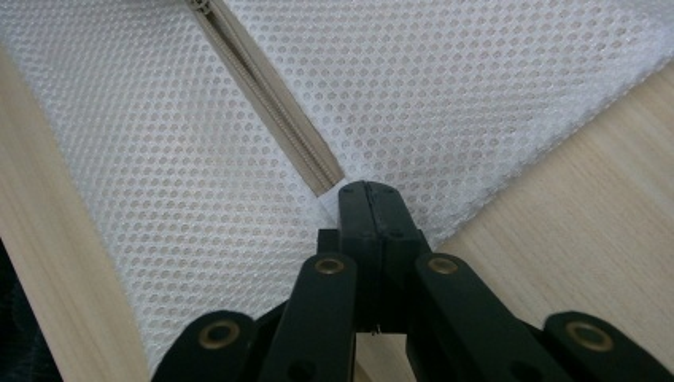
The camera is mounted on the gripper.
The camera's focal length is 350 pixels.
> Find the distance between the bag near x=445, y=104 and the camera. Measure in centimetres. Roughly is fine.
11 cm
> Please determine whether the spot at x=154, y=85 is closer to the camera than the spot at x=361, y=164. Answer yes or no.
no
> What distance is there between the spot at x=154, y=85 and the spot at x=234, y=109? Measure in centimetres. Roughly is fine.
3 cm
